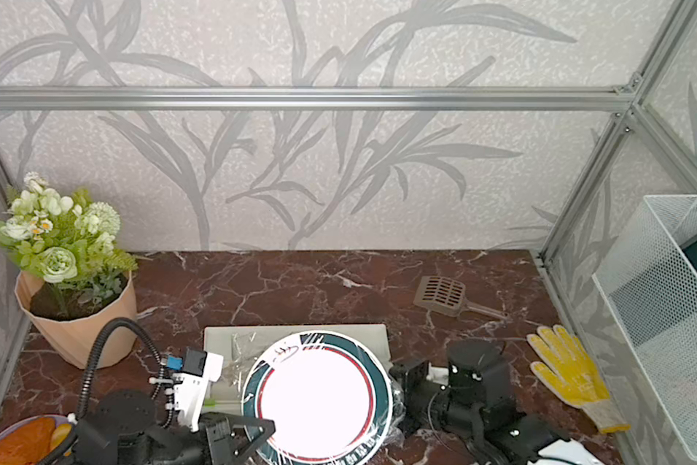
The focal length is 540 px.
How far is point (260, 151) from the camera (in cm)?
107.4
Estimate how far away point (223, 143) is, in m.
1.06
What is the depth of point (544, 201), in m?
1.17
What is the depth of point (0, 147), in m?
1.04
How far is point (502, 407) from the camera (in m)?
0.63
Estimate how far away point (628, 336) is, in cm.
83.6
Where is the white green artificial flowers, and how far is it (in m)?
(55, 237), 0.854 m
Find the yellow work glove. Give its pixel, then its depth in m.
(569, 374), 1.019 m
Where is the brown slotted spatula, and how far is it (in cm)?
(441, 294), 113.2 cm
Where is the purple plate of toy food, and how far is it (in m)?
(2, 463), 0.870 m
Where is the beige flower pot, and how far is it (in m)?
(63, 314), 0.970 m
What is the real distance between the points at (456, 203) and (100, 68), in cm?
76.9
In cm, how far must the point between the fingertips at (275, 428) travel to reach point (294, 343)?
10.6
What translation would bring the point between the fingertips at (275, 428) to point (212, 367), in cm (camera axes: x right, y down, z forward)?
-7.2, -7.8, -3.7
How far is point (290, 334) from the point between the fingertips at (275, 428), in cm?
11.6
